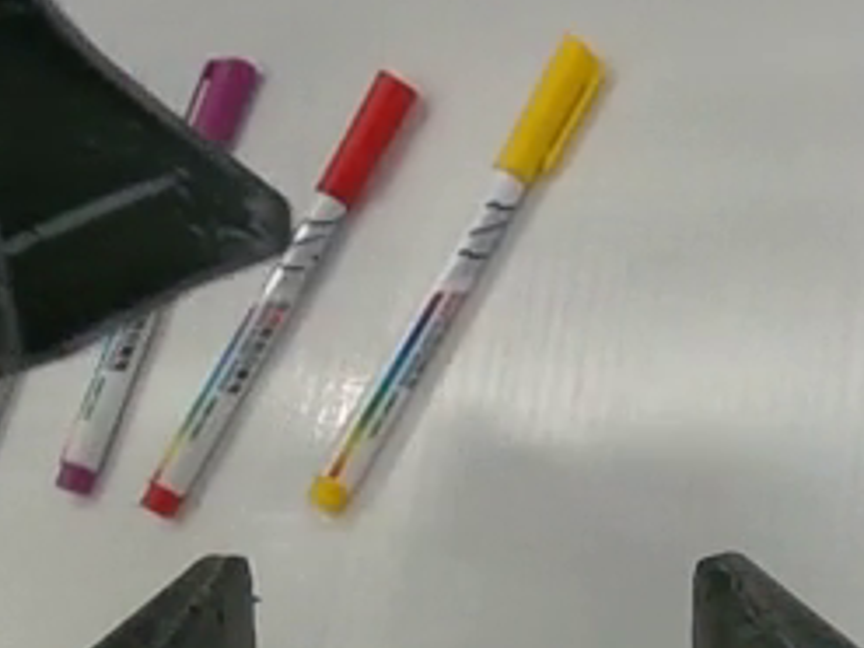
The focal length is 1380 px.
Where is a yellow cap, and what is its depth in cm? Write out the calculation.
Location: (564, 96)
Endpoints: (521, 176), (588, 49)
Size in the image = √((588 - 521)² + (176 - 49)²) = 144 px
Real size ≈ 3.8 cm
Depth = focal length × real size / size in the image = 1380 × 3.8 / 144 = 36.4 cm
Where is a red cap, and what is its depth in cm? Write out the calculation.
Location: (393, 96)
Endpoints: (332, 194), (402, 81)
Size in the image = √((402 - 332)² + (194 - 81)²) = 133 px
Real size ≈ 3.8 cm
Depth = focal length × real size / size in the image = 1380 × 3.8 / 133 = 39.4 cm
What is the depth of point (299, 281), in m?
0.381
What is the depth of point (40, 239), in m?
0.246
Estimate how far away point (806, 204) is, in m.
0.328
